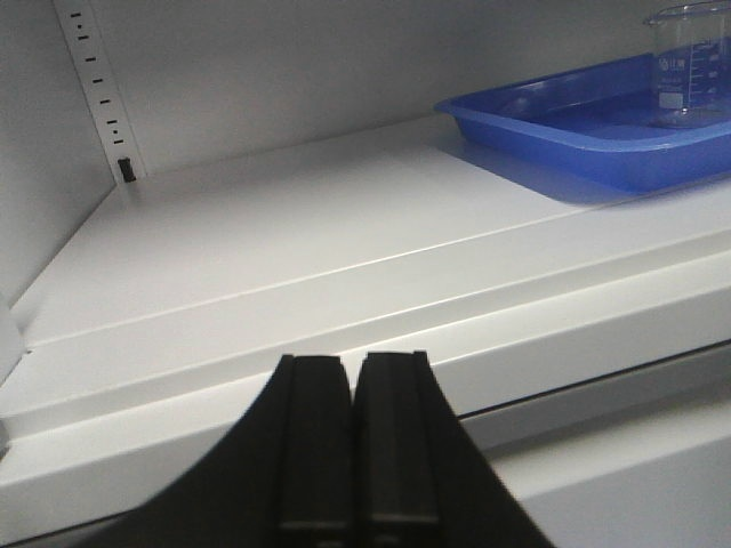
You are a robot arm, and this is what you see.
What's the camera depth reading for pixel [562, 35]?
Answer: Approx. 63.1 cm.
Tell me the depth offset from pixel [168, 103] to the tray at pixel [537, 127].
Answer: Approx. -23.0 cm.
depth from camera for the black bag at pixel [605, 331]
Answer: The camera can't see the black bag from here.
